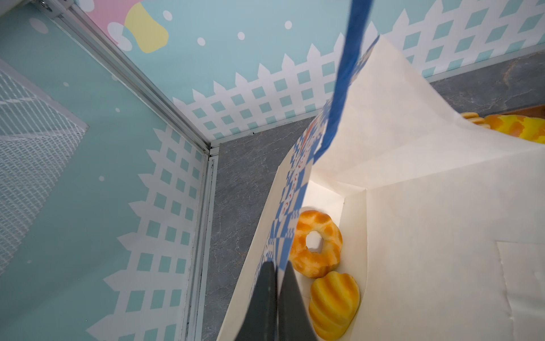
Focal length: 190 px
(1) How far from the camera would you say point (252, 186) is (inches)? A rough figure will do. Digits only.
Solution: 19
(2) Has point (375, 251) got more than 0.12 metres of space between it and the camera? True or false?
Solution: True.
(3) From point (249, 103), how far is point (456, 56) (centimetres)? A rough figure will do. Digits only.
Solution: 51
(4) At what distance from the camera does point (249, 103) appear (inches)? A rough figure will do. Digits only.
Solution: 20
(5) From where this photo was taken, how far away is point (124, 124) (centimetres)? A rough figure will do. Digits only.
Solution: 39
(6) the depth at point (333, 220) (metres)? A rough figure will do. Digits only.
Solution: 0.34
